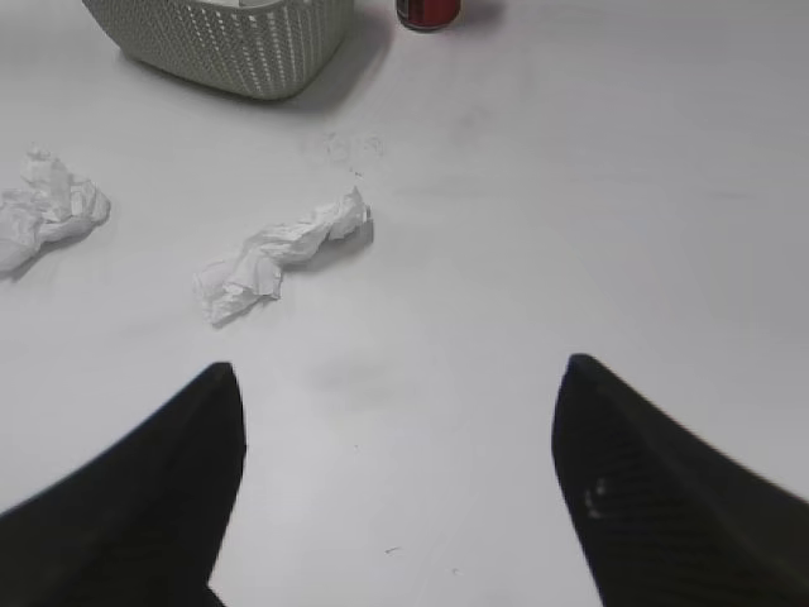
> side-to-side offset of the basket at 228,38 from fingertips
left by 10.9 centimetres
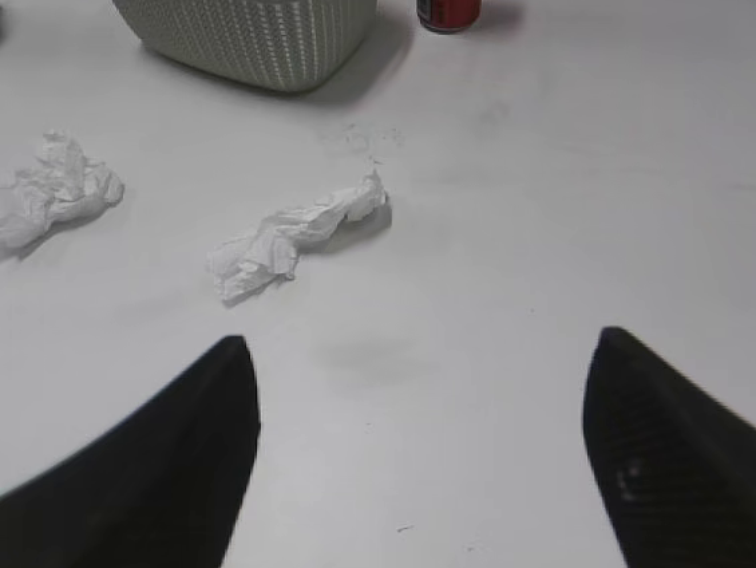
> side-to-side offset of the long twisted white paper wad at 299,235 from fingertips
left by 7.2 centimetres
